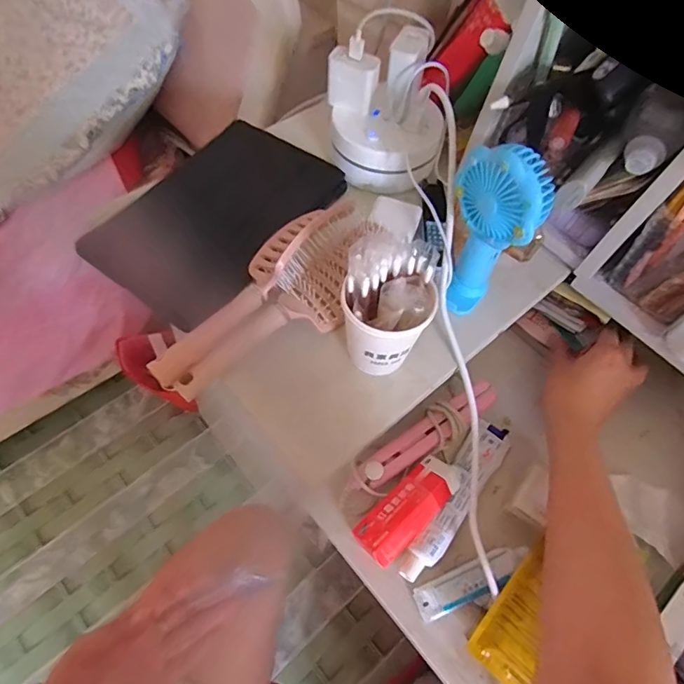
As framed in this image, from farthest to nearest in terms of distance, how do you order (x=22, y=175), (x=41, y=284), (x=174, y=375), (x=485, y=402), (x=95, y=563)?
(x=95, y=563) → (x=41, y=284) → (x=22, y=175) → (x=485, y=402) → (x=174, y=375)

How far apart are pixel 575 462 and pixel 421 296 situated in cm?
18.5

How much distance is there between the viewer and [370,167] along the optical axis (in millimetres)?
512

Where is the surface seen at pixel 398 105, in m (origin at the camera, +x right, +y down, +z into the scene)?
(0.060, -0.250, 0.514)

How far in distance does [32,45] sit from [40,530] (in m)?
0.917

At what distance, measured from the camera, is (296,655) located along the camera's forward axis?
0.929m

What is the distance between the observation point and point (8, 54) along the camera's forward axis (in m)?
0.805

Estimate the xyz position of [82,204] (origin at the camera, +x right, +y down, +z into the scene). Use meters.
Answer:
(-0.458, -0.243, 0.857)

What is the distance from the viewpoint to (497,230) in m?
0.395

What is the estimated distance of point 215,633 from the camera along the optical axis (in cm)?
43.3

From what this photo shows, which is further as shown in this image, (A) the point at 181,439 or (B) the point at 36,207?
(A) the point at 181,439

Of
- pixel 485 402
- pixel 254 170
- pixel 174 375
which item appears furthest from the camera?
pixel 254 170

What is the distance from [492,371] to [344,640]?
0.720 m

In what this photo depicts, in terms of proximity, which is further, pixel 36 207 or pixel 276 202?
pixel 36 207

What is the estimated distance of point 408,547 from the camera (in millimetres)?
434

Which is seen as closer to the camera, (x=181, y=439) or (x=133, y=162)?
(x=133, y=162)

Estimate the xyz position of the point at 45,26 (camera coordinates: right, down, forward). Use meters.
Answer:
(-0.484, -0.514, 0.793)

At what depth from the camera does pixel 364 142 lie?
515 mm

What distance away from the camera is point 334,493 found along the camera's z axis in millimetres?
463

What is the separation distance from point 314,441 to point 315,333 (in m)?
0.096

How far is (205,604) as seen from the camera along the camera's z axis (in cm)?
43.6

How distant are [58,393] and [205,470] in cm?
35.3
